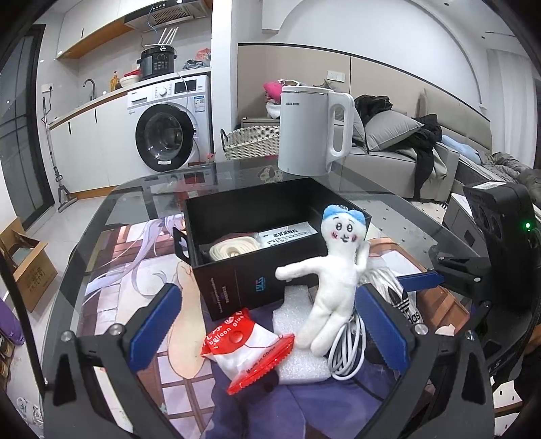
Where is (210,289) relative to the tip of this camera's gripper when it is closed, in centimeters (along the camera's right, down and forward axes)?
(-4.6, 1.7, 2.4)

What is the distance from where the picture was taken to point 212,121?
48.79 inches

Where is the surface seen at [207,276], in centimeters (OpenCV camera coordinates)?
(-4.7, 3.9, 14.7)

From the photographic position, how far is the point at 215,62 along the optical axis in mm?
1005

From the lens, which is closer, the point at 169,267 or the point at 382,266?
the point at 382,266

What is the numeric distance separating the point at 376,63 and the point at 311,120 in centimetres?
193.0

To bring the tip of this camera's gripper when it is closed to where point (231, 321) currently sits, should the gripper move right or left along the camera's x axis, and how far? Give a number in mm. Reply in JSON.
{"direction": "left", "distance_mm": 31}

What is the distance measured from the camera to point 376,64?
1401 millimetres

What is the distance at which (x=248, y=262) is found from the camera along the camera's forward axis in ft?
0.515

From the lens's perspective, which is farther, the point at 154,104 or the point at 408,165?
the point at 408,165

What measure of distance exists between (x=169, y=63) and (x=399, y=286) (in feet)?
5.655

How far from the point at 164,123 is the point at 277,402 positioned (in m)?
1.543

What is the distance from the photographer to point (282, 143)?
1.665ft

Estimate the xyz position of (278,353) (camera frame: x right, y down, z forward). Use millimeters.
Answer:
(6, 91, 126)

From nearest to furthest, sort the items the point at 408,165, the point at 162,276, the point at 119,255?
the point at 162,276, the point at 119,255, the point at 408,165

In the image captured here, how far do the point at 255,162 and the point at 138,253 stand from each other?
1.455 ft

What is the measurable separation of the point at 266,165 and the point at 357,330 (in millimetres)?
518

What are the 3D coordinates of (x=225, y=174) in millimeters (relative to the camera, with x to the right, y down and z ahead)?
(-116, -130, 524)

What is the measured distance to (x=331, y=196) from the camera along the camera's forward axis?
0.822 feet

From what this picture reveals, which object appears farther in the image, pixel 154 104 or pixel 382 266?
pixel 154 104

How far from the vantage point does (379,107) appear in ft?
4.173

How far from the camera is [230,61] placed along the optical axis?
104.1cm

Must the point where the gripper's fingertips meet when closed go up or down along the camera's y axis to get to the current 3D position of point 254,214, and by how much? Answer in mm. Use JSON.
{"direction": "up", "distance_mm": 48}

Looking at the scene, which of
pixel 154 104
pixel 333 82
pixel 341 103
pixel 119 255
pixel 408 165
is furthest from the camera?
pixel 333 82

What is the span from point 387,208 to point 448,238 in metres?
0.152

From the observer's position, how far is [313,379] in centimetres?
11.6

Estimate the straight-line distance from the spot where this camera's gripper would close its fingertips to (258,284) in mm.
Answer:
50
